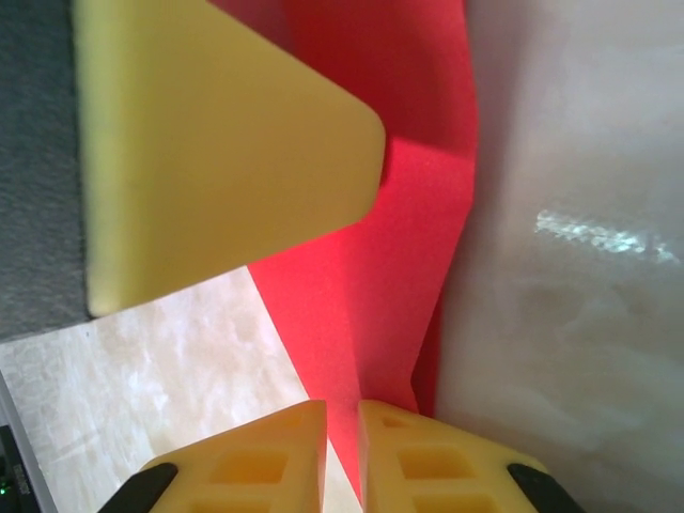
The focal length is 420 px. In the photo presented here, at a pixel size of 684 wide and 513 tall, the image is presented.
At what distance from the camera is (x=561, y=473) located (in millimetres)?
68

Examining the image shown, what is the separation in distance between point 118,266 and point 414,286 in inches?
2.27

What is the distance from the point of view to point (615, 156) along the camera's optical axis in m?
0.06

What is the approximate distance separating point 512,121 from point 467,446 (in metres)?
0.06

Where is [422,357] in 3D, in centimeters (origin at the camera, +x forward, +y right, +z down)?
(8.4, 1.6, 1.9)

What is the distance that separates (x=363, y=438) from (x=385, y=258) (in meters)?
0.04

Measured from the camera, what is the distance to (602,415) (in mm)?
64

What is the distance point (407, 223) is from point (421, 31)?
0.04 meters

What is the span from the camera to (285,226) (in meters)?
0.05

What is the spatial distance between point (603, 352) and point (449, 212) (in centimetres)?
3.4

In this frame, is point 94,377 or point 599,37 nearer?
point 599,37

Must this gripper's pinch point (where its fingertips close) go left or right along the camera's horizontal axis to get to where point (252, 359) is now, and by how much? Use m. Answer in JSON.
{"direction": "left", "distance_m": 0.027}

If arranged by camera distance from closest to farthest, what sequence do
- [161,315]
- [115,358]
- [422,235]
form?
[422,235] < [161,315] < [115,358]

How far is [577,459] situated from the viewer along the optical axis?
6.7 cm

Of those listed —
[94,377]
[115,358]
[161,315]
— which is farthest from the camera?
[94,377]

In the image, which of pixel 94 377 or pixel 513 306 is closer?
pixel 513 306

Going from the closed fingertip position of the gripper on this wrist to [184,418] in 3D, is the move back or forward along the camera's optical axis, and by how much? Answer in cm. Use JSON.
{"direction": "forward", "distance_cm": 6.5}

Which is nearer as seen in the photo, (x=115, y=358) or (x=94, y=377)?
(x=115, y=358)

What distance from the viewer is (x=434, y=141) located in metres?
0.08

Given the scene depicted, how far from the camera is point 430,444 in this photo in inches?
2.75

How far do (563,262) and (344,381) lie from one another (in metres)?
0.06

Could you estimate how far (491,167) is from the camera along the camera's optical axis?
2.90 inches

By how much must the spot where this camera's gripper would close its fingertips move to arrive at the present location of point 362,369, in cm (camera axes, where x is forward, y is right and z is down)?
(0.1, 0.4, -1.1)

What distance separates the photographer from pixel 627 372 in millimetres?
61

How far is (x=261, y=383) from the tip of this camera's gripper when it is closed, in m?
0.04

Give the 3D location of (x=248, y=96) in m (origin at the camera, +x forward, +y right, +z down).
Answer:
(0.042, -0.009, -0.016)

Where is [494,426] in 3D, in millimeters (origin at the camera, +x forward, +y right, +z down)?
(76, 28, 30)
